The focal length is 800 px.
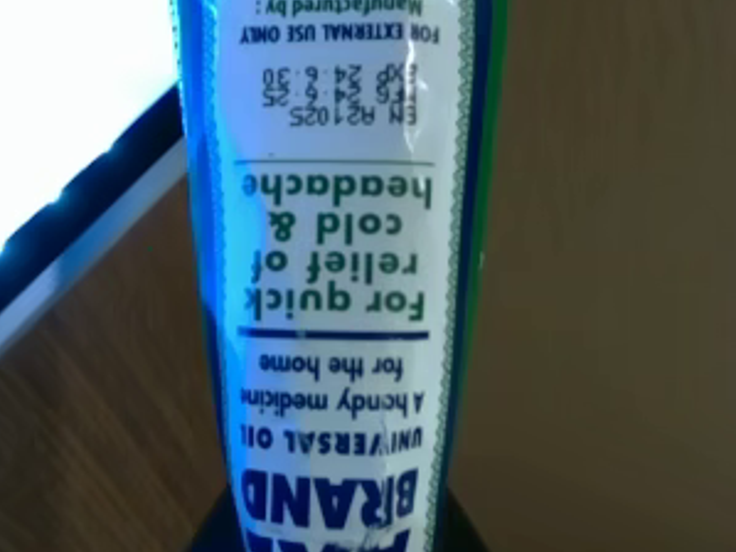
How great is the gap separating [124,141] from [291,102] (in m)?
0.056

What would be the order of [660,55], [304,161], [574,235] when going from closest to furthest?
[304,161] < [660,55] < [574,235]

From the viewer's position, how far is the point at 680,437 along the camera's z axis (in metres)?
0.340

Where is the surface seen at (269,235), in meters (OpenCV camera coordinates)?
(-0.008, -0.003, 0.061)

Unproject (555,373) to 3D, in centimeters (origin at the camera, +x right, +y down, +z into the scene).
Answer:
(7.7, 4.0, 33.6)

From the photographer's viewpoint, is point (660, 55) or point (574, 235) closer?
point (660, 55)

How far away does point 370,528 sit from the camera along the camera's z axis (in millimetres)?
66

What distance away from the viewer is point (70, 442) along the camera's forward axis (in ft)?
0.696

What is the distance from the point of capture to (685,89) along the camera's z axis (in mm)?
215

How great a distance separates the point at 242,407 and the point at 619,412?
0.303m

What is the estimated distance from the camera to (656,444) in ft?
1.147

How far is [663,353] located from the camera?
304mm

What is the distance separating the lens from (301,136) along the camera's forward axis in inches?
2.35

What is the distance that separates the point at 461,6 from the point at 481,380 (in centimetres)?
31.0

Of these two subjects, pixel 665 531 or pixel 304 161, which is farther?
pixel 665 531

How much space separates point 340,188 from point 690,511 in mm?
370

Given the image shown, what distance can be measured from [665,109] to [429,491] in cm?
18.5

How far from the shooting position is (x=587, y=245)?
0.273 metres

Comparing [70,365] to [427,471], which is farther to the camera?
[70,365]

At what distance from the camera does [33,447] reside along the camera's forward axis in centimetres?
20.0

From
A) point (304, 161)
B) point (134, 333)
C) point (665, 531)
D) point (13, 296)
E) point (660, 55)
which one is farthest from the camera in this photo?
point (665, 531)

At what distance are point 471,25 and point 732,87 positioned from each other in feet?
0.578

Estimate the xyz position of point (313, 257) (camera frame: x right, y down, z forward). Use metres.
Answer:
(-0.004, -0.002, 0.062)
